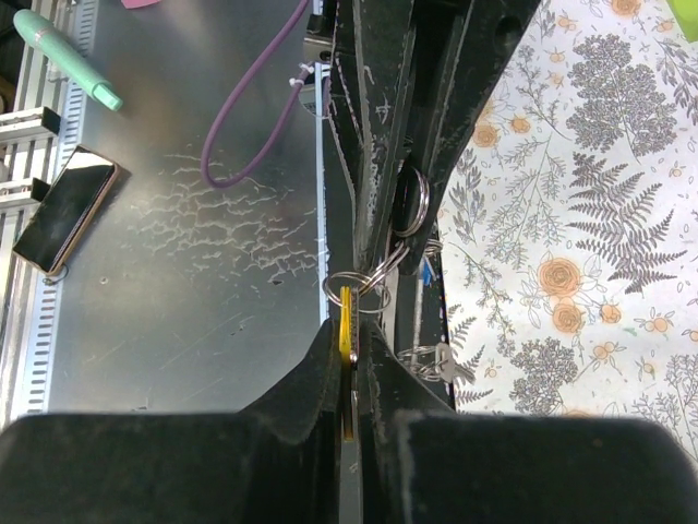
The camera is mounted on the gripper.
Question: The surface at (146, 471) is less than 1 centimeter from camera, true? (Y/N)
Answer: N.

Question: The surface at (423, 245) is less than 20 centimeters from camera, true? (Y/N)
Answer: Y.

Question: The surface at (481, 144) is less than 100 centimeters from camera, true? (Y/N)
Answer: Y.

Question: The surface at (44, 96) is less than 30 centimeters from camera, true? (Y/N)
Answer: N.

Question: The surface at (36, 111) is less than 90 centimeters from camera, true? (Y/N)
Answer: Y.

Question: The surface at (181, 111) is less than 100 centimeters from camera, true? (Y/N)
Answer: Y.

